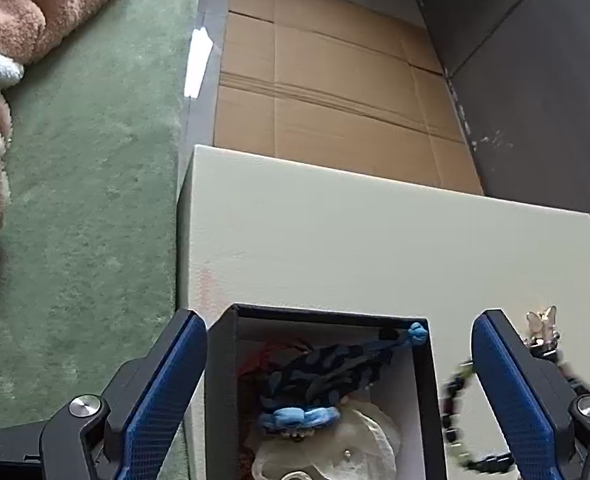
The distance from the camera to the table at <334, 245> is 0.297 metres.
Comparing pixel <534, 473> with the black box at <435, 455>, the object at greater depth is the black box at <435, 455>.
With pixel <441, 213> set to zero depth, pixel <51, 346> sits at -0.149 metres.
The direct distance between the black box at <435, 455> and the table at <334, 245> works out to 0.151 metres.
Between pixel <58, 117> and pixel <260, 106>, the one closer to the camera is pixel <58, 117>.
